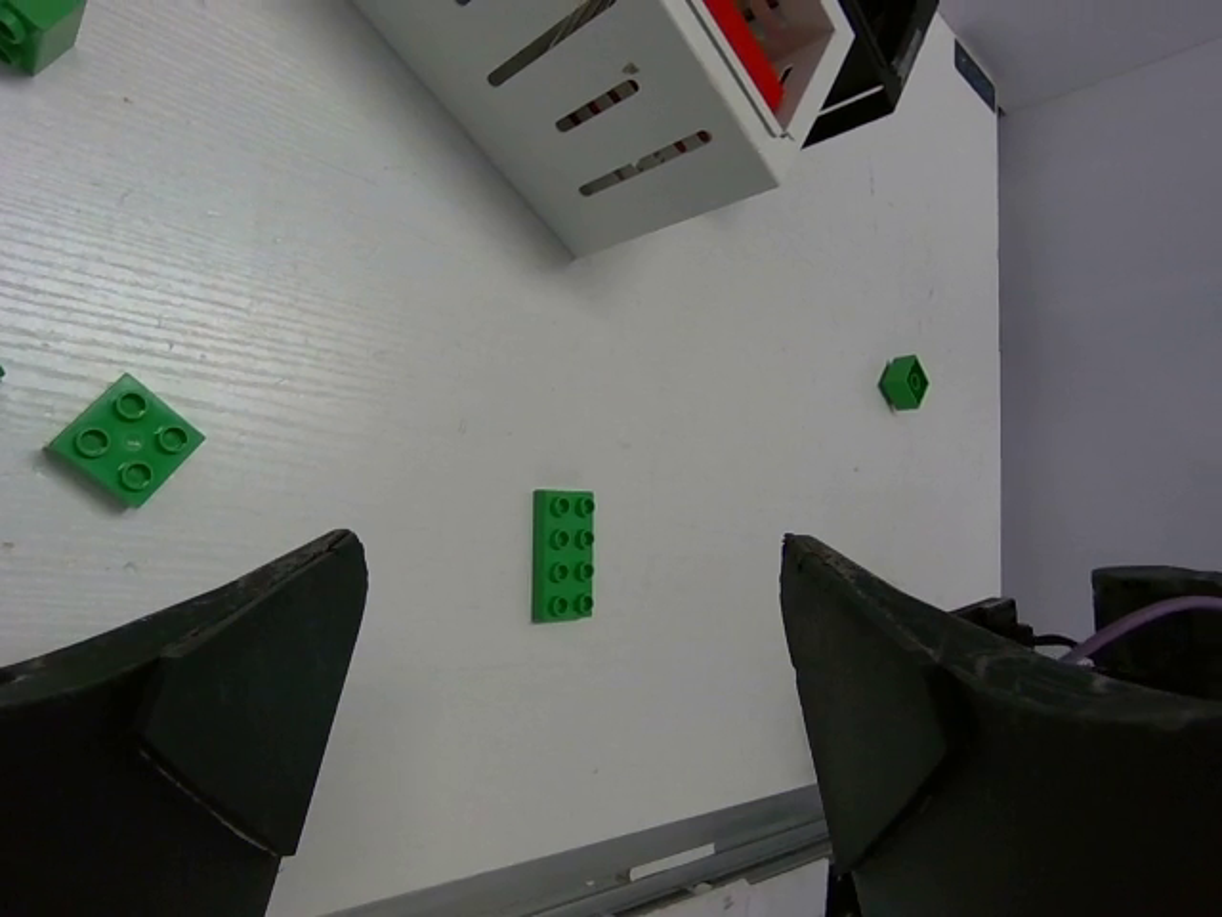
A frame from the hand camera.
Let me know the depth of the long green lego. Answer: 37.0 centimetres
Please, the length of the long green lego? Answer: 6.4 centimetres
